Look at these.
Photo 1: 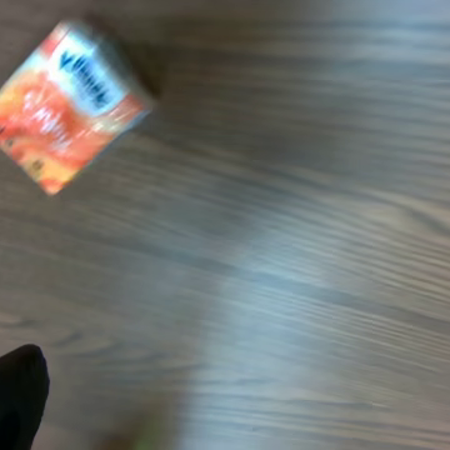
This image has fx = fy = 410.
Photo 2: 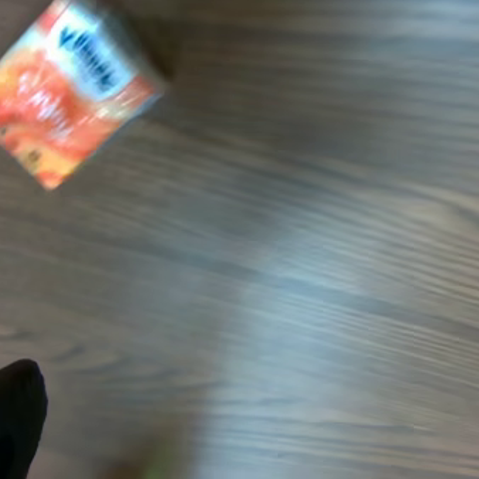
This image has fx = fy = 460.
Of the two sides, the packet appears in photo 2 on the left.
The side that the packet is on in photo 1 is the left.
